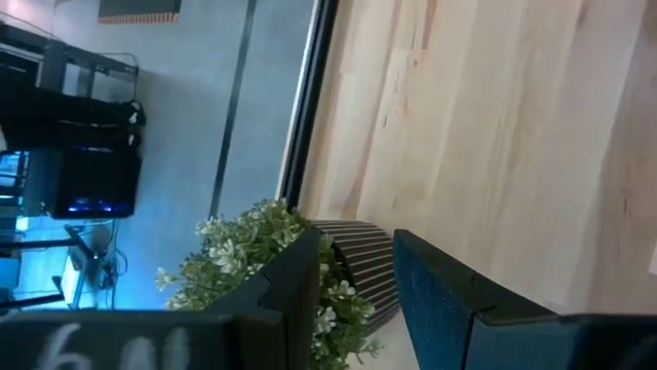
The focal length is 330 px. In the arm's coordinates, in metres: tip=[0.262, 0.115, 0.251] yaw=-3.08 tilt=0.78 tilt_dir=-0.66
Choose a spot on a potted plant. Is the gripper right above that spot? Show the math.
Potted plant: at (242, 242)
Where the gripper would land: (506, 236)
Error right in the image ≈ -0.138 m
Error up in the image ≈ -0.002 m
Image right, in the arm's axes = (cos(yaw), sin(yaw)) = (cos(-3.08), sin(-3.08)) = (-0.998, -0.062)
Image up, in the arm's axes = (-sin(yaw), cos(yaw)) = (0.062, -0.998)
Move = error right × image right + error up × image up = -0.138 × (-0.998, -0.062) + (-0.002) × (0.062, -0.998) = (0.138, 0.011) m
Goal = tip + move = (0.262, 0.115) + (0.138, 0.011) = (0.400, 0.126) m
Length of the move = √(0.138² + 0.011²) = 0.138 m
Lined up (within 0.02 m)? 0.138 ≥ 0.02, so no
